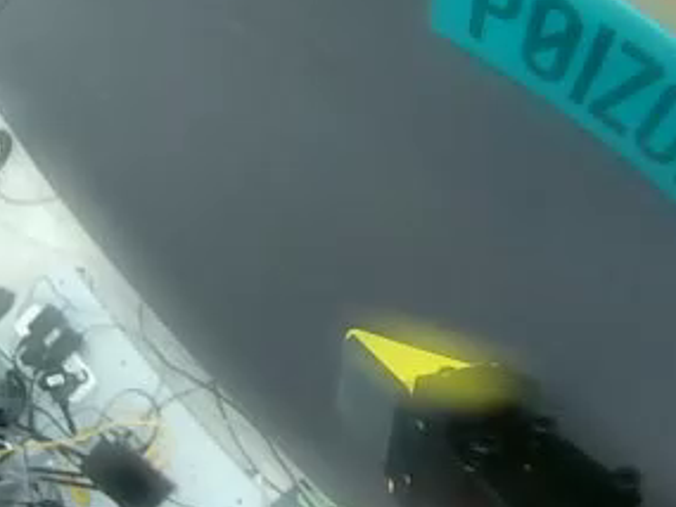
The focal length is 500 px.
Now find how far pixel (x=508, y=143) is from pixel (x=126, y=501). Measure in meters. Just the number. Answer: 1.016
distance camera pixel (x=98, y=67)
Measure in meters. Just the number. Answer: 0.511
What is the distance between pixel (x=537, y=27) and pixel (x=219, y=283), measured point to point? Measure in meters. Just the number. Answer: 0.362
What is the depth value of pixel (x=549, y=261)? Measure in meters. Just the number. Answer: 0.420
